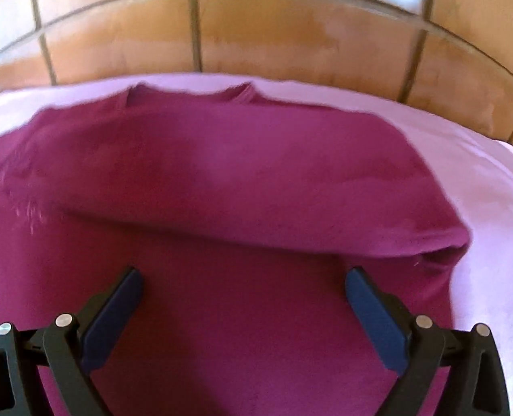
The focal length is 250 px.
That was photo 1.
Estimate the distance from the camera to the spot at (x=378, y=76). 37.3 cm.
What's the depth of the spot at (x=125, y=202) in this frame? The depth is 12.8 cm.
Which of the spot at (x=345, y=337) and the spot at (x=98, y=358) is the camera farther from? The spot at (x=345, y=337) is the farther one.
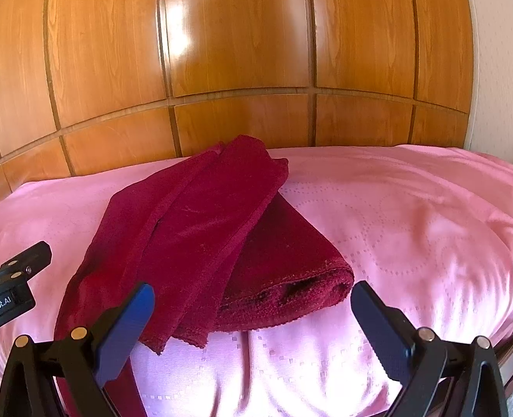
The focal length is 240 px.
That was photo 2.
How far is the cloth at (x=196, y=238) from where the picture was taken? 19.9 cm from the camera.
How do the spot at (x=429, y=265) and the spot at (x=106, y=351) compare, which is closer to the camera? Looks like the spot at (x=106, y=351).
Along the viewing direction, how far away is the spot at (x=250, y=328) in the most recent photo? Its depth is about 16.6 cm.
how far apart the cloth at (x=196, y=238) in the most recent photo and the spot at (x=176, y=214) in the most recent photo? Best guess: 4.9 cm.
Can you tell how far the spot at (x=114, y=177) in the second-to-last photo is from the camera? Roughly 13.9 cm.
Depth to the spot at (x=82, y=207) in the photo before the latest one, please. Somewhere near 12.7 cm.
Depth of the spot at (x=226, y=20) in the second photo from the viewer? It's 42.3 cm away.
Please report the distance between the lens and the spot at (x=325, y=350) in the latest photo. It's 16.0 cm away.
